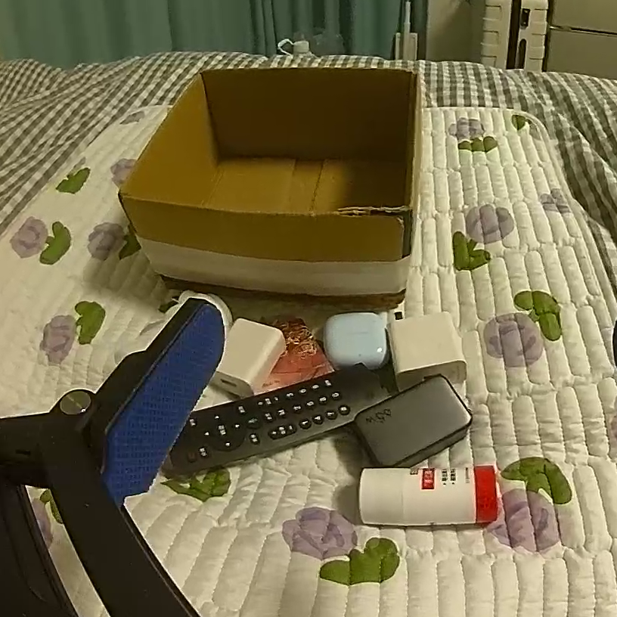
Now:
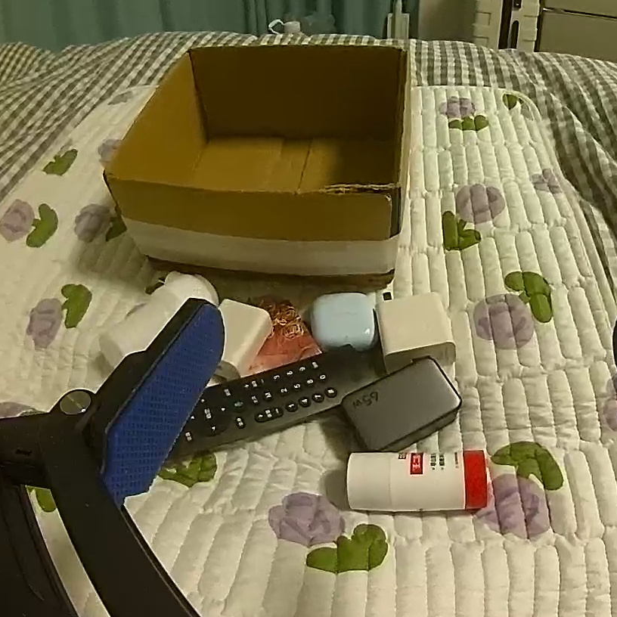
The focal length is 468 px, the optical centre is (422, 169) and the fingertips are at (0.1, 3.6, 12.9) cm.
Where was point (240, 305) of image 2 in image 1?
[254, 324]
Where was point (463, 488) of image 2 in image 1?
[474, 502]
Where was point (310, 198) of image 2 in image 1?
[323, 220]
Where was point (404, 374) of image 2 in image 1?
[415, 392]
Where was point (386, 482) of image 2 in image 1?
[398, 496]
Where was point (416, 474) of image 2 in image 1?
[428, 489]
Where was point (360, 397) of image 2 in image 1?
[373, 414]
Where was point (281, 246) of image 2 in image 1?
[295, 267]
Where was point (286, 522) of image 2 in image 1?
[300, 536]
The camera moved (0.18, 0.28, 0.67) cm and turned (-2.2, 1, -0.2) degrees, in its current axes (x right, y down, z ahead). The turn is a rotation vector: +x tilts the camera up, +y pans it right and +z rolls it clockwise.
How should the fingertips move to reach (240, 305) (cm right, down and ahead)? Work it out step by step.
Match in image 1: (254, 324)
Lens distortion: too large to triangulate
Depth ≈ 30.4 cm
Right of the camera ≈ -12.9 cm
Down from the camera ≈ 9.7 cm
From the fingertips = (right, down, depth) - fingertips = (-12.9, 9.7, 30.4) - (0.1, 3.6, 12.9) = (-13.0, 6.1, 17.5) cm
Between the fingers? no
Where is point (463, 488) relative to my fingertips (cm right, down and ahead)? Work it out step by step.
Match in image 1: (474, 502)
Lens distortion: too large to triangulate
Depth ≈ 20.3 cm
Right of the camera ≈ 2.2 cm
Down from the camera ≈ 16.7 cm
From the fingertips = (right, down, depth) - fingertips = (2.2, 16.7, 20.3) - (0.1, 3.6, 12.9) = (2.1, 13.1, 7.4) cm
Between the fingers? no
